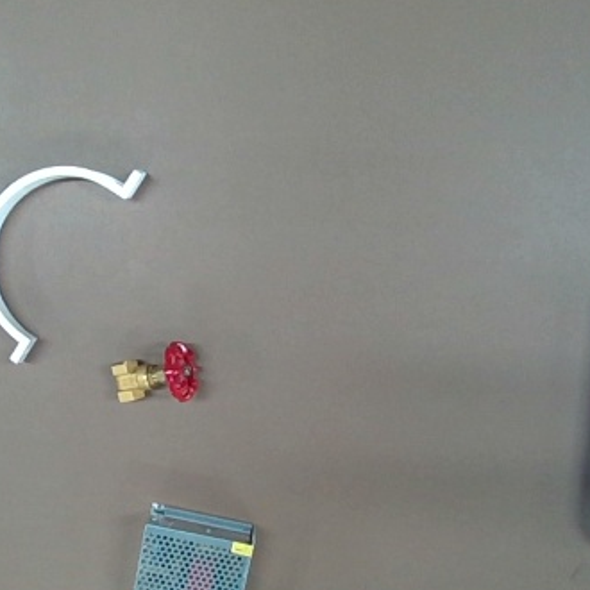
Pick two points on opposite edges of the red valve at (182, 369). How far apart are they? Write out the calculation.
Real span ≈ 5.0 cm
Opposite edges: (182, 342), (182, 401)
Apparent span = 401 − 342 = 59 px
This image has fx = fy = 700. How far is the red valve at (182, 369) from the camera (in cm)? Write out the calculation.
Depth = focal length × real span / apparent span = 700 × 5.0 / 59 = 59.3 cm
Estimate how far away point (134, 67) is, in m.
0.58
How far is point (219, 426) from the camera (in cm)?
63.7
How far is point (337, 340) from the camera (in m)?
0.62
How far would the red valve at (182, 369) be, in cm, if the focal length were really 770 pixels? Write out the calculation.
Depth = focal length × real span / apparent span = 770 × 5.0 / 59 = 65.3 cm
